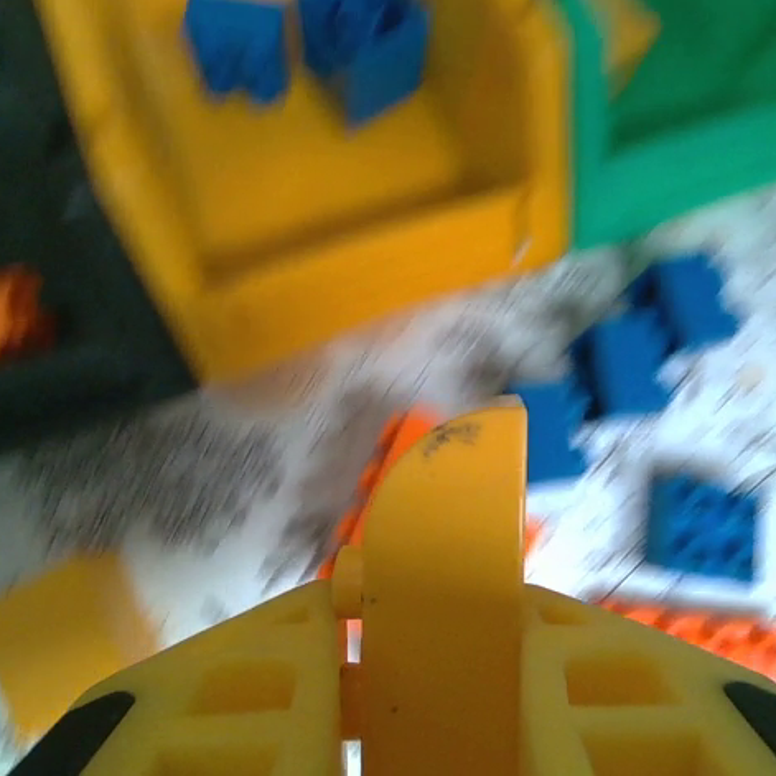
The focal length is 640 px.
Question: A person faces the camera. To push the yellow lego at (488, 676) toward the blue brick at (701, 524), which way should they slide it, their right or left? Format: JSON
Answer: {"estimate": "left"}

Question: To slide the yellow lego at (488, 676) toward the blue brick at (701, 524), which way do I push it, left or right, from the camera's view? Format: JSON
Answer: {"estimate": "right"}

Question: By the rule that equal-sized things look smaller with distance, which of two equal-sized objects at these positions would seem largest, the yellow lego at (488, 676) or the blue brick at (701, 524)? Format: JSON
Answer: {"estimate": "the yellow lego"}

